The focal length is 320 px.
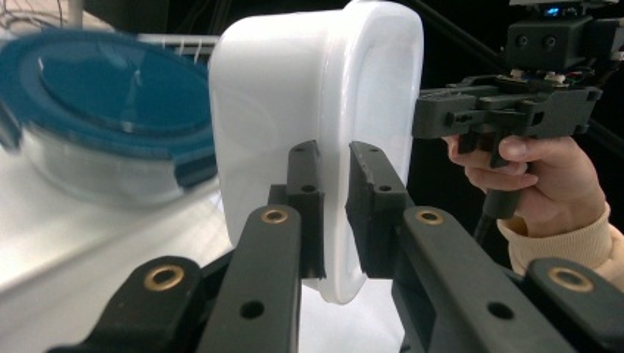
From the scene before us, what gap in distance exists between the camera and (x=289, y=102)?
12.5 cm

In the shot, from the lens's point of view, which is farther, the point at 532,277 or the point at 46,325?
the point at 46,325

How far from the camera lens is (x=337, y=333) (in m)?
0.472

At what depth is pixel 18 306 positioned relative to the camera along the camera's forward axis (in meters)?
0.311

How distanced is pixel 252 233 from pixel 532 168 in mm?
254

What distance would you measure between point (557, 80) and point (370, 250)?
0.731ft

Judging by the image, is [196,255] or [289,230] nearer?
[289,230]

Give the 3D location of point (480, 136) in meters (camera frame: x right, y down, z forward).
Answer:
(0.130, -0.032, 0.246)

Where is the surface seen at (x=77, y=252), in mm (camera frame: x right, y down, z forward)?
(-274, 88, 370)

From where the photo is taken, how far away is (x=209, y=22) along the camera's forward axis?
1477 mm

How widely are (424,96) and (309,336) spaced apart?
37.5 cm

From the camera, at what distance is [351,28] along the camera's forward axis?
4.35 inches

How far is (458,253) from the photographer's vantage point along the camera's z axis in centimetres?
6.1

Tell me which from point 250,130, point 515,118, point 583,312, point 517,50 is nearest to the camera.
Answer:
point 583,312

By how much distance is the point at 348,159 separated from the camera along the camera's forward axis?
12.1 cm

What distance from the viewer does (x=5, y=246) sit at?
34.2 centimetres

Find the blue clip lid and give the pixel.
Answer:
(111, 124)

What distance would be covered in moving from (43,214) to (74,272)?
0.091 m
